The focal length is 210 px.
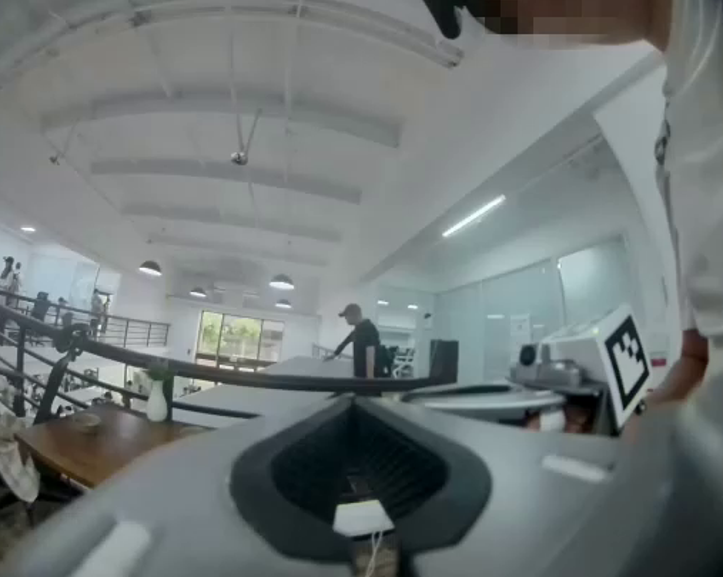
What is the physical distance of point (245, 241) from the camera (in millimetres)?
5346

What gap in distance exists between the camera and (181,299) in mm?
5941

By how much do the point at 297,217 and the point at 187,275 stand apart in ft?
16.224

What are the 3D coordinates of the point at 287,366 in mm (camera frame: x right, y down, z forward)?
(-903, 969, 2460)

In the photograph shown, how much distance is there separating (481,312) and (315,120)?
3750mm

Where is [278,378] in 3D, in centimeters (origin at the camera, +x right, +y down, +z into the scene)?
(-44.2, 48.8, 105.9)

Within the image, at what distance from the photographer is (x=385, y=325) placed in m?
4.239

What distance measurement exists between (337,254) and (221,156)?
3.407 metres

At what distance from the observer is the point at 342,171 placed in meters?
3.295

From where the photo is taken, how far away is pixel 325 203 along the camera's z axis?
407.4 centimetres

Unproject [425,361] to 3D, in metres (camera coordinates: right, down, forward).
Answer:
(1.333, 1.495, 4.253)

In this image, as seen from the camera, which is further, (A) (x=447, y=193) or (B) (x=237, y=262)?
(B) (x=237, y=262)

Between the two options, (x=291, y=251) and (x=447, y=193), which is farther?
(x=291, y=251)

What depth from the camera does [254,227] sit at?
4571mm

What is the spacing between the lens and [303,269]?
682.9 centimetres

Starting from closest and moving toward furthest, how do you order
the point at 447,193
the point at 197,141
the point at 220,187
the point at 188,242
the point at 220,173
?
the point at 447,193 → the point at 197,141 → the point at 220,173 → the point at 220,187 → the point at 188,242

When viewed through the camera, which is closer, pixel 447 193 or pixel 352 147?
pixel 447 193

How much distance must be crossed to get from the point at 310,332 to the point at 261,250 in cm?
329.2

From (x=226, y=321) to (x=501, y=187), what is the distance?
7.661 meters

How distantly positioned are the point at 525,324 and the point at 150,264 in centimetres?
713.4

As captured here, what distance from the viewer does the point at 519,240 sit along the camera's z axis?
2.905 m

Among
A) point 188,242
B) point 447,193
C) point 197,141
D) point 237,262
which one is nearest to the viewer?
point 447,193

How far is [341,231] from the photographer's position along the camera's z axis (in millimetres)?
5118
